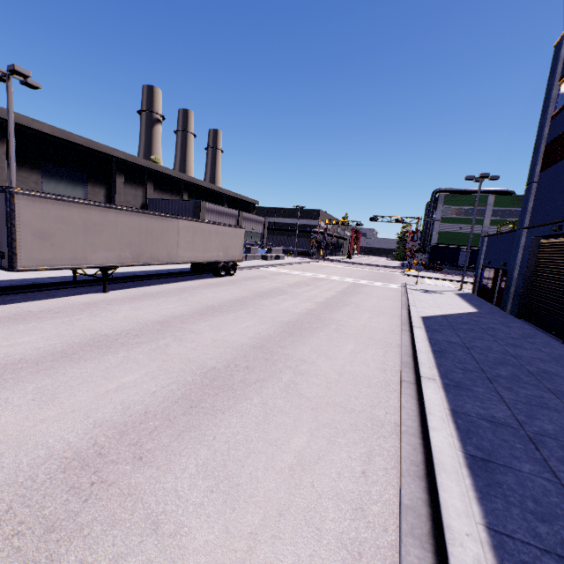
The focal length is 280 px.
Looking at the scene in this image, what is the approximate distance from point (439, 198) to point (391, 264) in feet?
70.5

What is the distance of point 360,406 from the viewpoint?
5664 millimetres

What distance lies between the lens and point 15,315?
355 inches

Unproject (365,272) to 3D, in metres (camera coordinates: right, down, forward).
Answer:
(11.54, -1.28, 39.09)

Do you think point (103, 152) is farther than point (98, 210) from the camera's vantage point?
Yes

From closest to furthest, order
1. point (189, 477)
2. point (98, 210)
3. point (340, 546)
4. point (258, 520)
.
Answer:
point (340, 546) → point (258, 520) → point (189, 477) → point (98, 210)

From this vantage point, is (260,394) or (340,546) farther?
(260,394)

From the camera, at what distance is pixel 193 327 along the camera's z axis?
9.48 m

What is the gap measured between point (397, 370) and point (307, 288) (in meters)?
12.8

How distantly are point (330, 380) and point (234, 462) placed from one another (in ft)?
10.7

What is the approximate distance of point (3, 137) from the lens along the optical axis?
21375mm

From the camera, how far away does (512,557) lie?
278 centimetres

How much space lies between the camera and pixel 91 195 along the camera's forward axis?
2830cm

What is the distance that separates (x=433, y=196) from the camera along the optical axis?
5562 cm

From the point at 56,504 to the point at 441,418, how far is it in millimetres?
5653

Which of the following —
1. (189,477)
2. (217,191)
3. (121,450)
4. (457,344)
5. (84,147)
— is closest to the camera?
(189,477)

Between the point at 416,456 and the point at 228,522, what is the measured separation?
2.91m

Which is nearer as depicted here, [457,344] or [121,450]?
[121,450]

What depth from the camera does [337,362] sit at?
25.3 ft

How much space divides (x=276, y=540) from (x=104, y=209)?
1347cm

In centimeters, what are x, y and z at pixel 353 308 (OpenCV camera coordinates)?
(378, 141, 1484)

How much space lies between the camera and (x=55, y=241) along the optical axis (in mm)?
10742

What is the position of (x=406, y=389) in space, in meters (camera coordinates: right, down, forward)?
(2.85, 2.44, 6.44)
